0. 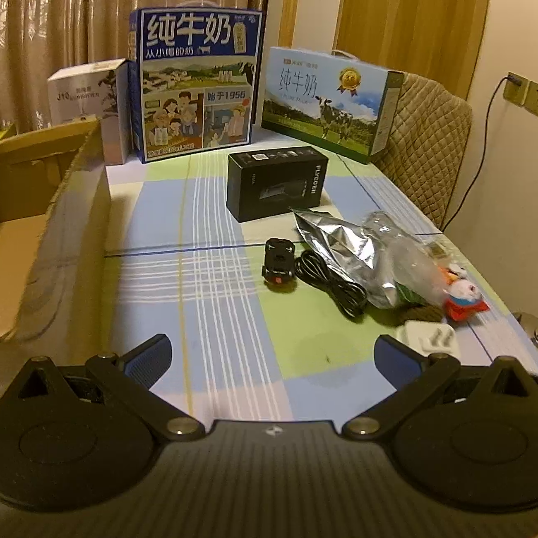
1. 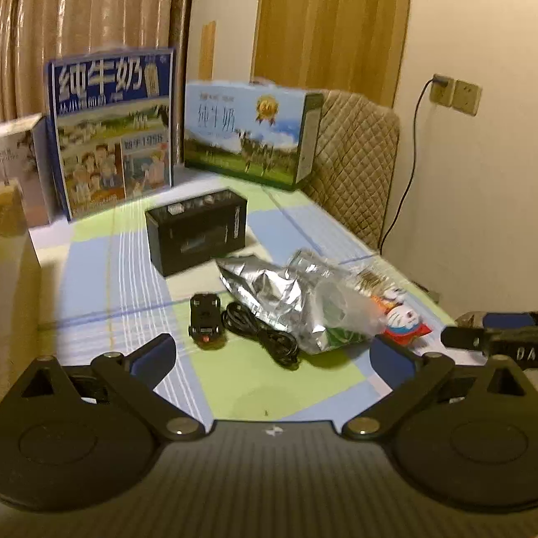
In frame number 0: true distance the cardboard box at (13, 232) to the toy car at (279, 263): 38.5 centimetres
